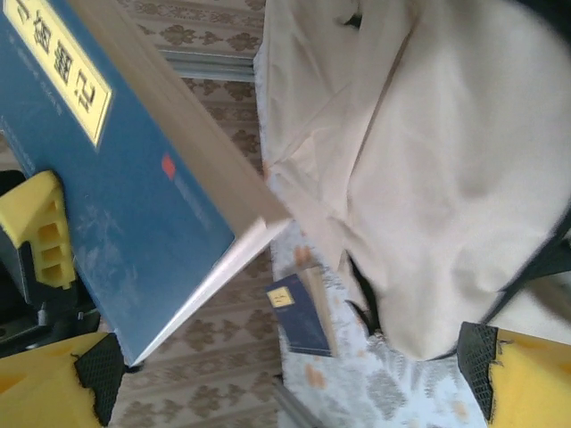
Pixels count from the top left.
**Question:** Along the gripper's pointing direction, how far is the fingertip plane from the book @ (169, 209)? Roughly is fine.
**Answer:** Around 5 centimetres

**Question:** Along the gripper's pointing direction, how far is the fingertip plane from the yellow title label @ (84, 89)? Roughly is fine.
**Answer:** Around 8 centimetres

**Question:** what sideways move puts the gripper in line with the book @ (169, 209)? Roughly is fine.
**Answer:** 4 centimetres to the left

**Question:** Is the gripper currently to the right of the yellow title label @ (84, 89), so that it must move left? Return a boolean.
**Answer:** True

